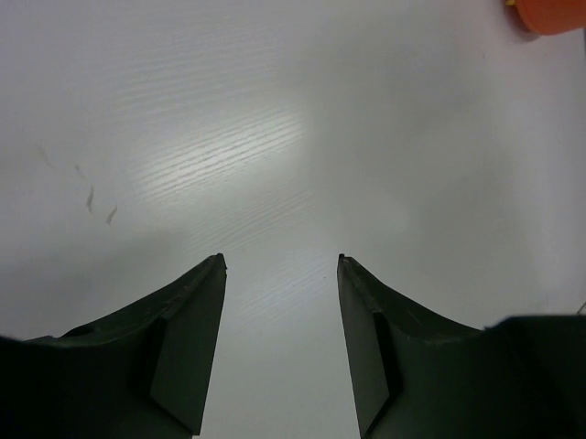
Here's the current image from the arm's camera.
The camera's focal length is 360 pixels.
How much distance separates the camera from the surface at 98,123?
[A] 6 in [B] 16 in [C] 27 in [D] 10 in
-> [D] 10 in
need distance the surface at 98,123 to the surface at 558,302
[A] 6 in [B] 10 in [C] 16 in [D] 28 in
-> [D] 28 in
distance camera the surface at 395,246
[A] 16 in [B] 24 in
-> [A] 16 in
